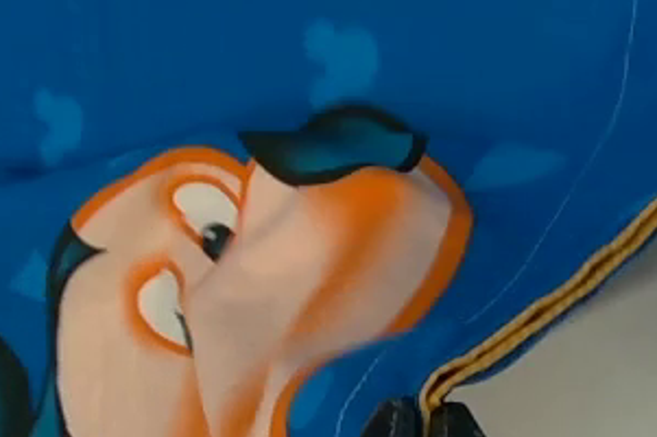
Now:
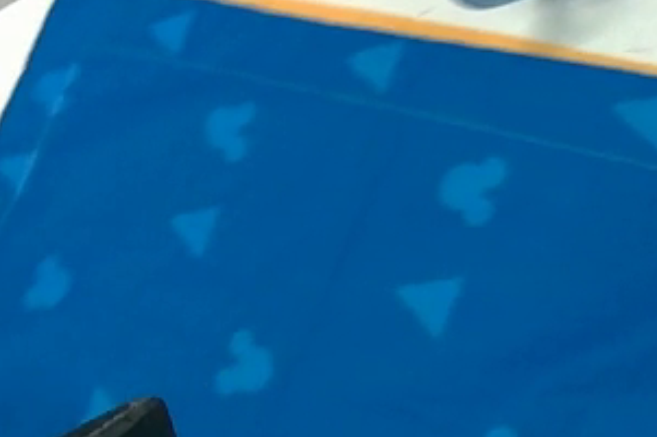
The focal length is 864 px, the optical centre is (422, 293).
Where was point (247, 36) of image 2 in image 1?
out of view
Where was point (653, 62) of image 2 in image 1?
out of view
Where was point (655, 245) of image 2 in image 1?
out of view
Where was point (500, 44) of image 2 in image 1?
out of view
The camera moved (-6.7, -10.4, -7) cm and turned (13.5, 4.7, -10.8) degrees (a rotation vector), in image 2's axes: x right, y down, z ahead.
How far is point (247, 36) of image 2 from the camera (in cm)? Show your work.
Same point in image 1: out of view, so can't triangulate
Depth by eye ≈ 50.8 cm
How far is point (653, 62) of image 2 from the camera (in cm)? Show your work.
Same point in image 1: out of view, so can't triangulate
Depth by eye ≈ 40.8 cm
